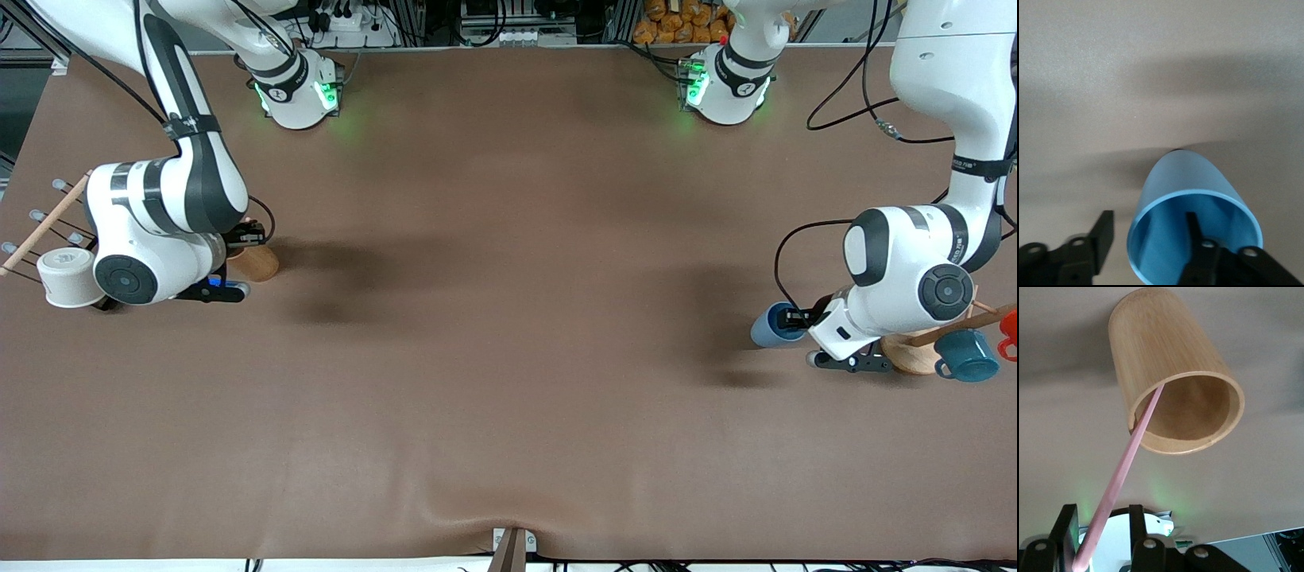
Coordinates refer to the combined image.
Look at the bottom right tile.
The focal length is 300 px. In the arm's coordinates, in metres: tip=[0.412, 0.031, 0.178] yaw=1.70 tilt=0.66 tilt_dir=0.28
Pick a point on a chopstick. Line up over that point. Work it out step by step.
Chopstick: pixel (1115, 490)
Spot straight below the gripper: (1088, 347)
Error right in the picture ~ 0.008 m
Error up in the picture ~ 0.014 m, ignoring height (the point only appears below the landing spot because of the viewpoint)
Picture right, in the arm's axes = (cos(yaw), sin(yaw)) = (cos(1.70), sin(1.70)) = (-0.129, 0.992)
Picture up, in the arm's axes = (-sin(yaw), cos(yaw)) = (-0.992, -0.129)
Move = error right * picture right + error up * picture up = 0.008 * (-0.129, 0.992) + 0.014 * (-0.992, -0.129) = (-0.015, 0.006) m
Target = tip + move = (0.412, 0.031) + (-0.015, 0.006) = (0.397, 0.037) m
Distance to move = sqrt((-0.015)**2 + 0.006**2) = 0.016 m
Lined up before the move (within 0.02 m)? 0.016 < 0.02, so yes
